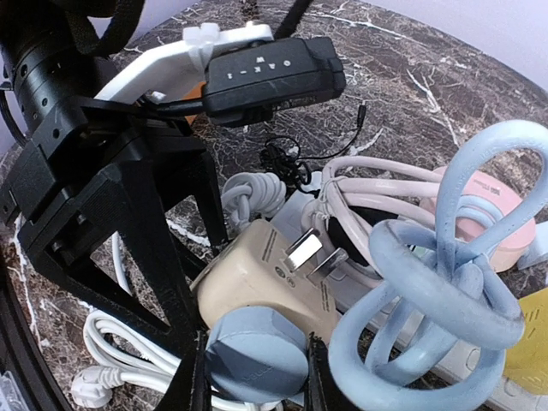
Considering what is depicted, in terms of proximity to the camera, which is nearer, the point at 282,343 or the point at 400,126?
the point at 282,343

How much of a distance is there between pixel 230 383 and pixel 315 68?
11.0 cm

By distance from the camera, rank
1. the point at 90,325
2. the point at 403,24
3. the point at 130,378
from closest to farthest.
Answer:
the point at 130,378 → the point at 90,325 → the point at 403,24

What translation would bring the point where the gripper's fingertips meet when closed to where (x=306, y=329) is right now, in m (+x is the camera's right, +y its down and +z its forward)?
(0.015, -0.007, 0.006)

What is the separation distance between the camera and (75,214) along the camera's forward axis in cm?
8.3

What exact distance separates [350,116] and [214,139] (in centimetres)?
14.8

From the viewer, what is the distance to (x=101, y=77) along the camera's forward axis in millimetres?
112

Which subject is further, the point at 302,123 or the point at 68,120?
the point at 302,123

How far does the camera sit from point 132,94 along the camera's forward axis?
0.103m

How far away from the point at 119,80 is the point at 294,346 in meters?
0.110

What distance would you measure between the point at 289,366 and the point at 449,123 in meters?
0.313

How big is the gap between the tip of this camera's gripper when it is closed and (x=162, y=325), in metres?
0.044

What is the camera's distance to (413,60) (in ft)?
1.101

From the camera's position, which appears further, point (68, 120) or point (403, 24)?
point (403, 24)

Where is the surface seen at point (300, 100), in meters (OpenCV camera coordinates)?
(0.013, -0.041, 0.108)

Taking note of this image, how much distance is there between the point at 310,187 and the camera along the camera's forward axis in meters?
0.253

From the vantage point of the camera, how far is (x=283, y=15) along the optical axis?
425 mm

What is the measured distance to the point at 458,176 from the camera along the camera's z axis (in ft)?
0.216

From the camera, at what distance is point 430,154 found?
10.31 inches

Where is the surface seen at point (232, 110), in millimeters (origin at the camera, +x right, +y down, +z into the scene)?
(-12, -35, 102)

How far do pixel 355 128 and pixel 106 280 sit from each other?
0.871 feet

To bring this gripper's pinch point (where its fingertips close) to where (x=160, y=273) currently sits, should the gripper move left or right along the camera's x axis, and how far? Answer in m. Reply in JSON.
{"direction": "left", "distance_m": 0.037}

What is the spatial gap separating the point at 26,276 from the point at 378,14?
2.114 ft

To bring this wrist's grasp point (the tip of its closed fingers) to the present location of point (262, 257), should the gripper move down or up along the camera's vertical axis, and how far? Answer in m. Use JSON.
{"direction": "up", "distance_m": 0.033}

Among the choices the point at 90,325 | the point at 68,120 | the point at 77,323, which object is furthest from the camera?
the point at 77,323

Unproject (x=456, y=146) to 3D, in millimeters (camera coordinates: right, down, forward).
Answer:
(203, -63, 263)

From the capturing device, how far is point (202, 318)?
106mm
